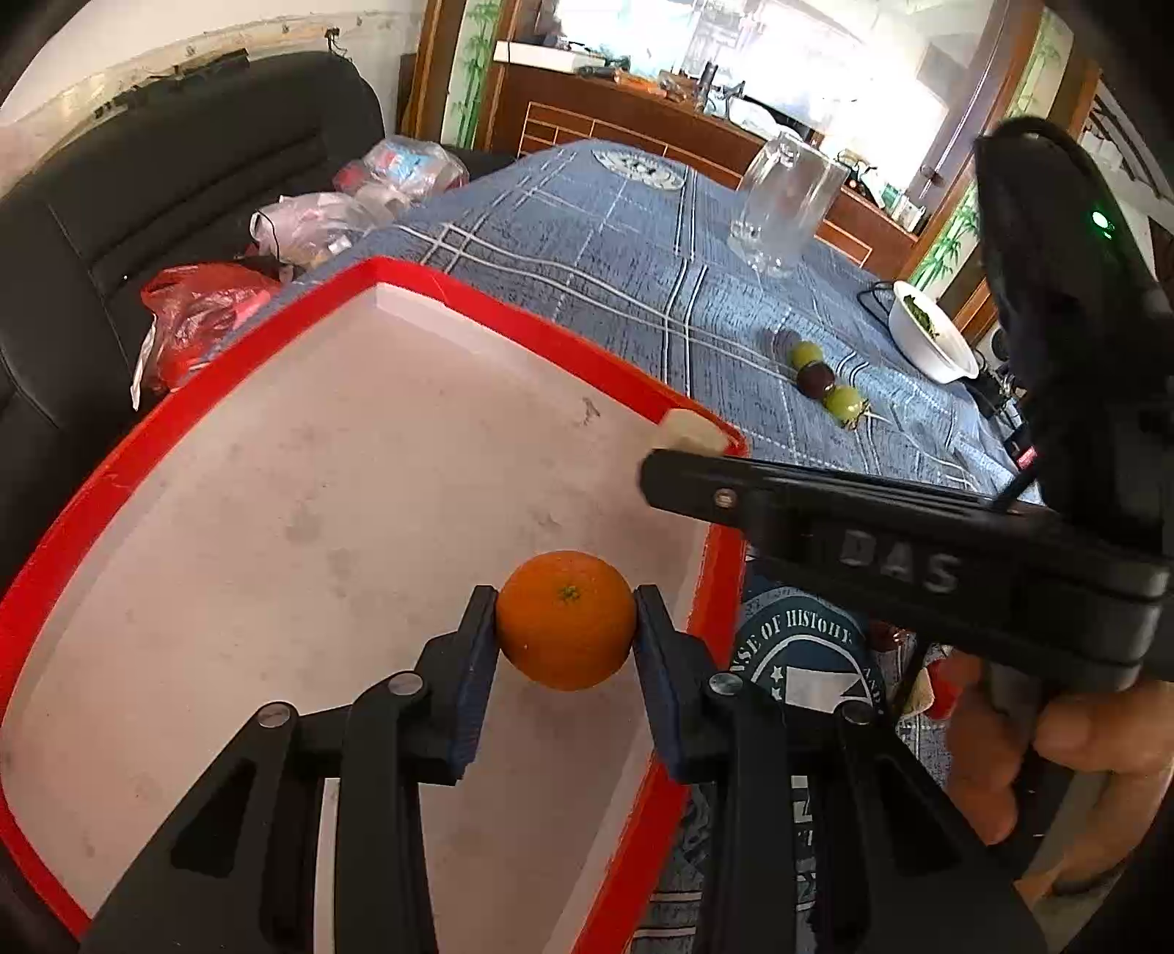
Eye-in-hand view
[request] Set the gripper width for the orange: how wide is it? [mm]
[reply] 33 mm
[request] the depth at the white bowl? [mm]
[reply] 346 mm
